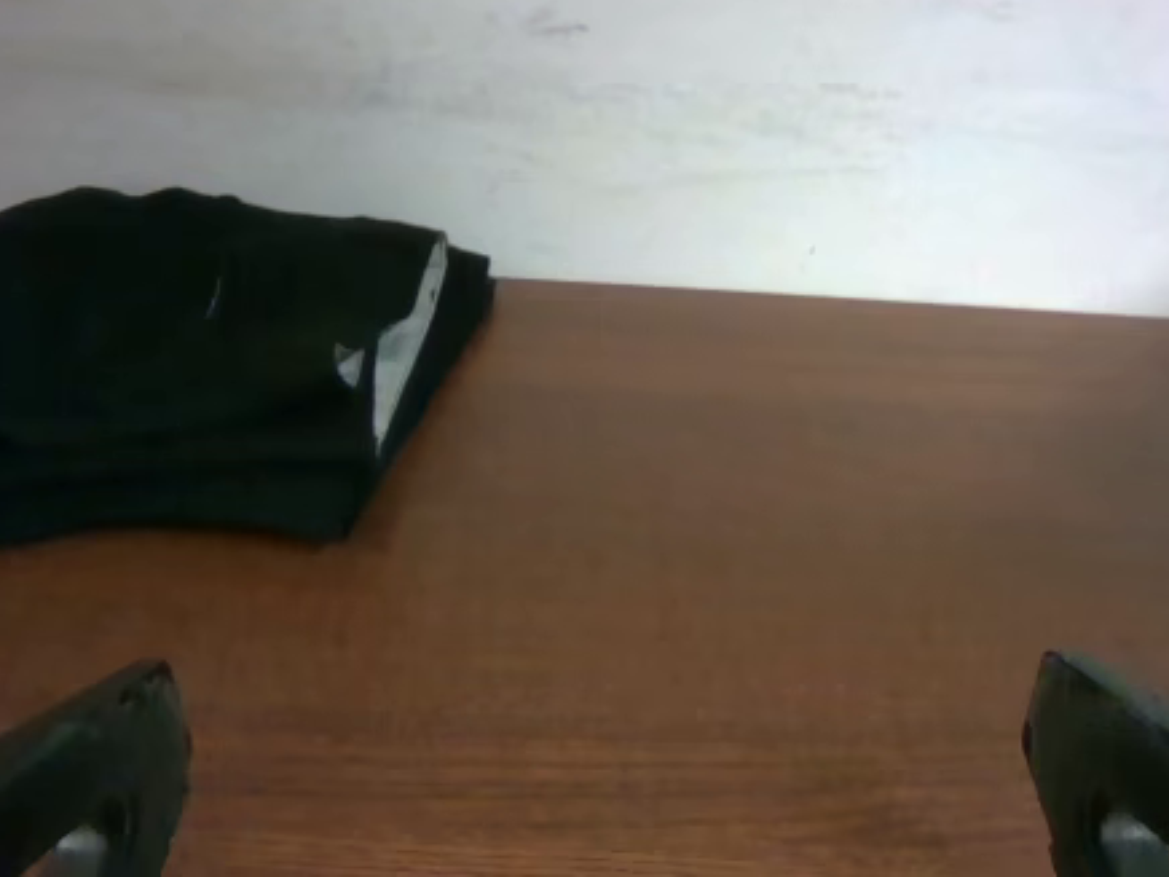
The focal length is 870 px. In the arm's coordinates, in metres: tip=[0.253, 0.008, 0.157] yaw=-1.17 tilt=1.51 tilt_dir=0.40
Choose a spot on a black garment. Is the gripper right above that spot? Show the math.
Black garment: at (113, 371)
Where the gripper would land: below the image
Error right in the image ~ -0.218 m
Error up in the image ~ 0.275 m
Image right, in the arm's axes = (cos(yaw), sin(yaw)) = (cos(-1.17), sin(-1.17)) = (0.390, -0.921)
Image up, in the arm's axes = (-sin(yaw), cos(yaw)) = (0.921, 0.390)
Move = error right * image right + error up * image up = -0.218 * (0.390, -0.921) + 0.275 * (0.921, 0.390) = (0.168, 0.308) m
Goal = tip + move = (0.253, 0.008) + (0.168, 0.308) = (0.421, 0.316) m
Length of the move = sqrt(0.168**2 + 0.308**2) = 0.351 m
Lined up (within 0.02 m)? 0.351 >= 0.02, so no
